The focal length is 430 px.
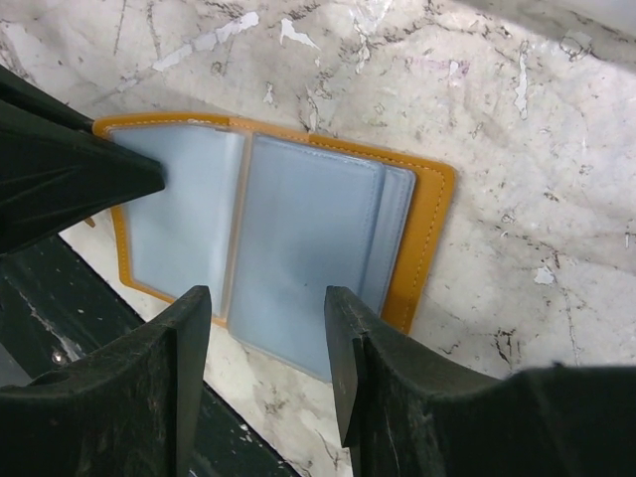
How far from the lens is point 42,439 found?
0.047m

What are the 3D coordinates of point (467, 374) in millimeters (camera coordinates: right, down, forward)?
(25, 23, 75)

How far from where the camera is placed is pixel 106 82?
0.222 meters

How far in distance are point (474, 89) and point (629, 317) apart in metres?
0.089

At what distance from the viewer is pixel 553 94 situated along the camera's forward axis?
0.140 m

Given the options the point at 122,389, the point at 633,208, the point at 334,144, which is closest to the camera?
the point at 122,389

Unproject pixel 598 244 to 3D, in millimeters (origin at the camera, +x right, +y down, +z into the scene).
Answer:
(90, 2, 143)

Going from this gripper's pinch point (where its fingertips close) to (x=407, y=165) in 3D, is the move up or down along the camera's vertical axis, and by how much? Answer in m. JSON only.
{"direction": "up", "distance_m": 0.046}

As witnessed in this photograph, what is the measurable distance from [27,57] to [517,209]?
27.9 centimetres

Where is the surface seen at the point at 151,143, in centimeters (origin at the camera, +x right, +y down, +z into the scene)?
(-7.7, -4.4, 19.3)

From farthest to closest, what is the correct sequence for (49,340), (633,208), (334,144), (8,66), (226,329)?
(49,340) > (8,66) > (226,329) > (334,144) > (633,208)

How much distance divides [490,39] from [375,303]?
0.331ft

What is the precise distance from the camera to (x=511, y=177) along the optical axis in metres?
0.150

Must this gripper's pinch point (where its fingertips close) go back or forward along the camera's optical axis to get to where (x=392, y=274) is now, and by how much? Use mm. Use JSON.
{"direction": "forward", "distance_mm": 22}

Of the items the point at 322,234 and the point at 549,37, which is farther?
the point at 322,234

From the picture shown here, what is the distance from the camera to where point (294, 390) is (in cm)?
20.8

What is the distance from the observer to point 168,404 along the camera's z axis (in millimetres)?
91

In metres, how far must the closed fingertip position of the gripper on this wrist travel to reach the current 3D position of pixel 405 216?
0.058

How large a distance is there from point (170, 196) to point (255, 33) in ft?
0.277

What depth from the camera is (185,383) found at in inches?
4.19

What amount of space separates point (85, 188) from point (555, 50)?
0.181 m

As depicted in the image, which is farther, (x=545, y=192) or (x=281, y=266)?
(x=281, y=266)

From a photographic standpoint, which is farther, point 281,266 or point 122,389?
point 281,266

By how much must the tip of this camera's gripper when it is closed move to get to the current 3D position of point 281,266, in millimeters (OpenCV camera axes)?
(1, -7, 38)

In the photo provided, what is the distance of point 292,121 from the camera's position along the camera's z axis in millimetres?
180

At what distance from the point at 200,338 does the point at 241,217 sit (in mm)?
76

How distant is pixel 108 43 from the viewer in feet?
0.707
